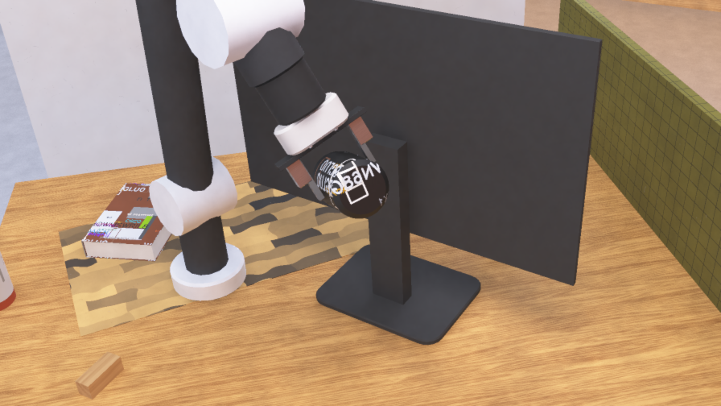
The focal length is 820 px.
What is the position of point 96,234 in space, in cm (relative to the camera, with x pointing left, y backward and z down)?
(45.1, -140.8, 5.4)

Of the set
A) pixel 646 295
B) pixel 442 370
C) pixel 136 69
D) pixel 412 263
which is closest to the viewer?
pixel 442 370

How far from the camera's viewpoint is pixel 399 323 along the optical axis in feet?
3.980

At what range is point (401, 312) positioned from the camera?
4.043 ft

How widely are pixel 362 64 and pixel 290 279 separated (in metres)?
0.405

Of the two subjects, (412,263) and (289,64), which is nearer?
(289,64)

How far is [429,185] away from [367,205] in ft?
0.852

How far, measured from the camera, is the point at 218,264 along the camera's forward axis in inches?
51.05

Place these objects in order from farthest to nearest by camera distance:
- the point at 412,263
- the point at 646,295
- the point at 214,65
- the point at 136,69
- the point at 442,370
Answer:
the point at 136,69 → the point at 412,263 → the point at 646,295 → the point at 442,370 → the point at 214,65

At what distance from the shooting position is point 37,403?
1.135 m

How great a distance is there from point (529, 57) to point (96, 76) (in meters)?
1.182

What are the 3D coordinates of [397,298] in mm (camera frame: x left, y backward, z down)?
(-56, -1248, 145)

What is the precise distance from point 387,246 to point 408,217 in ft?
0.184

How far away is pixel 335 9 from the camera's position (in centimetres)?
107.6

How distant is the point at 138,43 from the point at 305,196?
2.417 ft

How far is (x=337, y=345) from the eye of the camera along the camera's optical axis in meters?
1.197

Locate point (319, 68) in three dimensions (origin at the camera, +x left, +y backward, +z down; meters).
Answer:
(0.058, -1.142, -0.187)

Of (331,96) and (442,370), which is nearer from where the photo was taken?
(331,96)

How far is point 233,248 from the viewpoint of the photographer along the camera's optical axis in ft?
4.434

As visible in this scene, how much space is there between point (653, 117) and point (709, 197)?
0.189 metres

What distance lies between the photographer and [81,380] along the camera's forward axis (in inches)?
44.58

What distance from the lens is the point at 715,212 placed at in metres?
1.184

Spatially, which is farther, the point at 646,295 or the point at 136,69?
the point at 136,69
